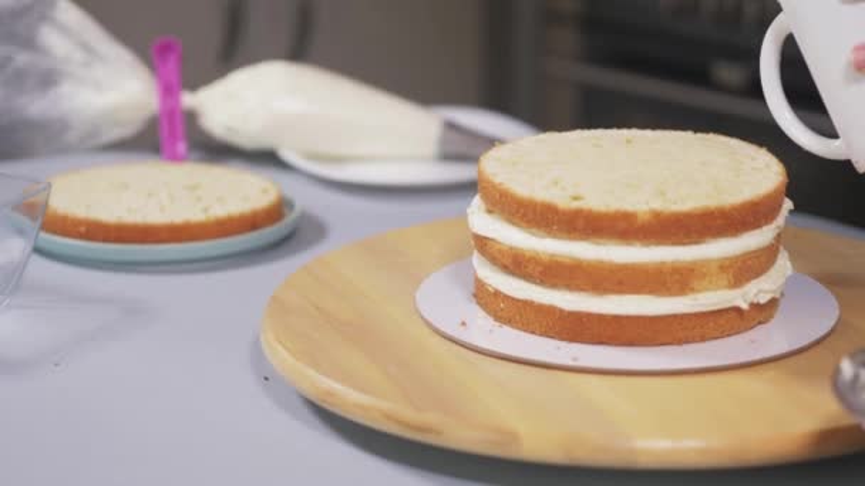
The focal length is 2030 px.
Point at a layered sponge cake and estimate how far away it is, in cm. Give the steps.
Pixel: (630, 235)
Edge pixels: (474, 235), (778, 238)
Size in pixels = √((778 − 474)² + (238 − 235)²) = 304 px
True size ≈ 16.9 cm
Depth = focal length × true size / size in pixels = 2030 × 16.9 / 304 = 112.9 cm
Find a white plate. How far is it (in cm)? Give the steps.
Pixel: (720, 353)
Edge pixels: (424, 319), (828, 333)
Size in pixels = √((828 − 424)² + (333 − 319)²) = 404 px
True size ≈ 22.5 cm
Depth = focal length × true size / size in pixels = 2030 × 22.5 / 404 = 113.1 cm
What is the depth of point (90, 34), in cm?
166.4
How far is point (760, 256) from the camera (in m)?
1.13
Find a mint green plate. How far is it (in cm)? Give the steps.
Pixel: (167, 249)
Edge pixels: (36, 249), (295, 226)
Size in pixels = √((295 − 36)² + (249 − 226)²) = 260 px
True size ≈ 17.3 cm
Depth = focal length × true size / size in pixels = 2030 × 17.3 / 260 = 135.1 cm
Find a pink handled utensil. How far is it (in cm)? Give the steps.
Pixel: (170, 97)
Edge pixels: (165, 37), (175, 161)
Size in pixels = √((175 − 165)² + (161 − 37)²) = 124 px
True size ≈ 10.0 cm
Depth = focal length × true size / size in pixels = 2030 × 10.0 / 124 = 163.7 cm
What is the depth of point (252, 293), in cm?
130.1
